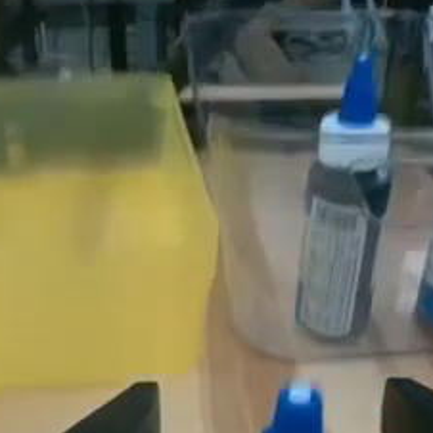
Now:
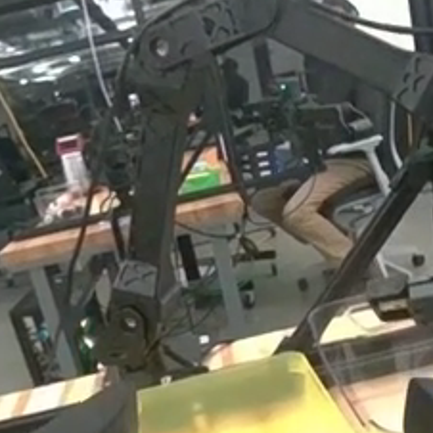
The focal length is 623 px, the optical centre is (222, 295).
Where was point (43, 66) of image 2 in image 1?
out of view
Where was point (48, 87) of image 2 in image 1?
out of view
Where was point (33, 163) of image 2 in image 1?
out of view
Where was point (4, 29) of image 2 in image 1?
out of view
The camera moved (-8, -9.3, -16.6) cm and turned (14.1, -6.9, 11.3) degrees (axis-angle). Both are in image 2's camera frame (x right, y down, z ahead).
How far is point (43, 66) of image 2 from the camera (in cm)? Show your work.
Match in image 1: out of view, so can't triangulate
Depth by eye ≈ 428.8 cm
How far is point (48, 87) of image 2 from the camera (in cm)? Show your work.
Match in image 1: out of view, so can't triangulate
Depth by eye ≈ 432.3 cm
